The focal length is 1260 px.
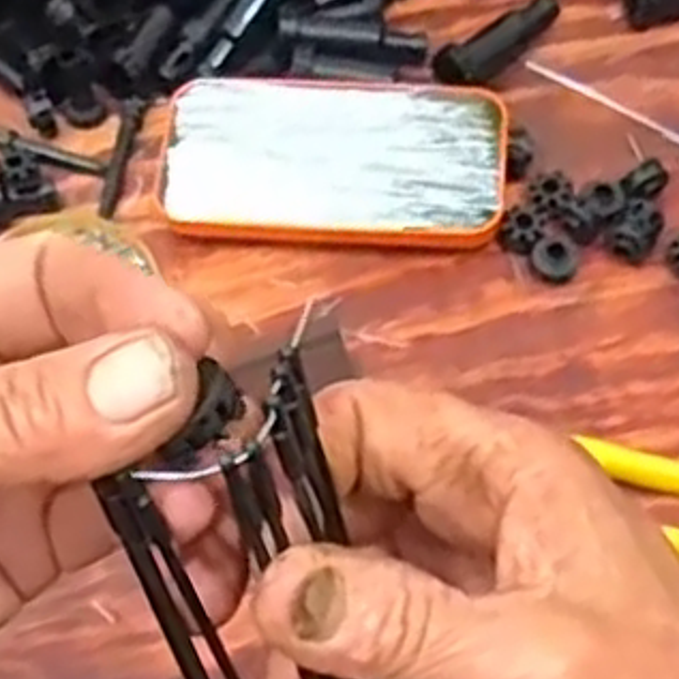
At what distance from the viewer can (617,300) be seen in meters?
0.515

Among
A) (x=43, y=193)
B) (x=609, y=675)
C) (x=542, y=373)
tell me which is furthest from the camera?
(x=43, y=193)

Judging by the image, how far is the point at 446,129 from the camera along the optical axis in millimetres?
542

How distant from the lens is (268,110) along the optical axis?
554 mm

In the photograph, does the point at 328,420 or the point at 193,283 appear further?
the point at 193,283

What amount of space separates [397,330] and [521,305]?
52 mm

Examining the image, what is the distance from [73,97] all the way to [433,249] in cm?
17.7

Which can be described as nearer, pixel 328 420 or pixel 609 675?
pixel 609 675

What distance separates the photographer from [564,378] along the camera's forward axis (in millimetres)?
503

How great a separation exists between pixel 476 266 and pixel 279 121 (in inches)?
4.20

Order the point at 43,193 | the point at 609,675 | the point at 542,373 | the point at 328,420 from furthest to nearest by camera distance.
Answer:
the point at 43,193, the point at 542,373, the point at 328,420, the point at 609,675

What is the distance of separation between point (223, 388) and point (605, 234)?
0.334 m

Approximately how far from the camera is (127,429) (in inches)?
8.50

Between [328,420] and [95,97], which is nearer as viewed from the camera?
[328,420]

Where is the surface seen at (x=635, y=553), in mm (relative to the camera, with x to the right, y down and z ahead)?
(60, 43, 251)

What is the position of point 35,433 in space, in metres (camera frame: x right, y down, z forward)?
(-0.052, 0.016, 0.213)

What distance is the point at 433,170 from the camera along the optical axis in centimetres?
53.1

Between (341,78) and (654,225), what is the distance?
15.1cm

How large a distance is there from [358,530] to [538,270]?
0.855ft

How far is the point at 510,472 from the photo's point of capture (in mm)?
255

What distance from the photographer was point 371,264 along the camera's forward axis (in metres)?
0.532

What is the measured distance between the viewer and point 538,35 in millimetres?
599

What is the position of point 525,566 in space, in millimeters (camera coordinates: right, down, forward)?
(38, 46, 251)
